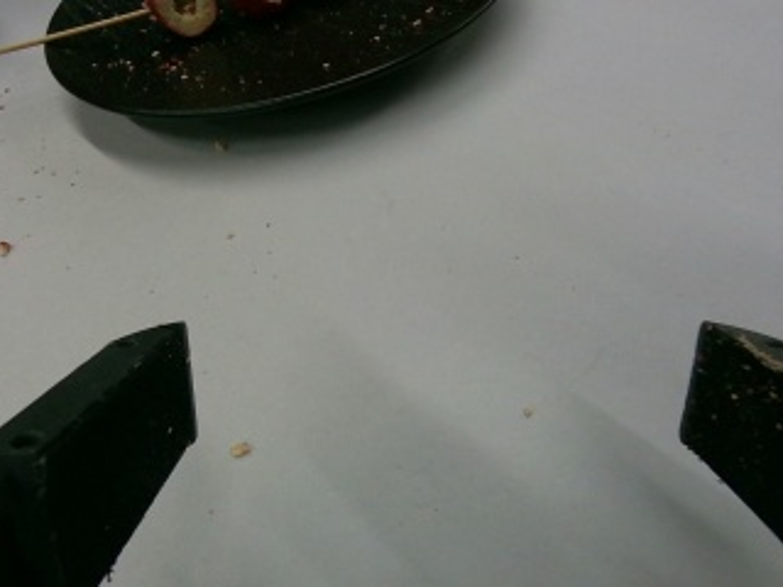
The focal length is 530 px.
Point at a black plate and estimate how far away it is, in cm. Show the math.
Pixel: (258, 67)
Edge pixels: (60, 83), (451, 36)
Size in the image = √((451 − 60)² + (83 − 36)²) = 394 px
True size ≈ 14.8 cm
Depth = focal length × true size ÷ size in the image = 530 × 14.8 ÷ 394 = 19.9 cm
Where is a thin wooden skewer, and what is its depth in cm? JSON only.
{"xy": [8, 47], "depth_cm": 26.0}
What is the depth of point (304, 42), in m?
0.216
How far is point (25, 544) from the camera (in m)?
0.056
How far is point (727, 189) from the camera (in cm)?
15.2
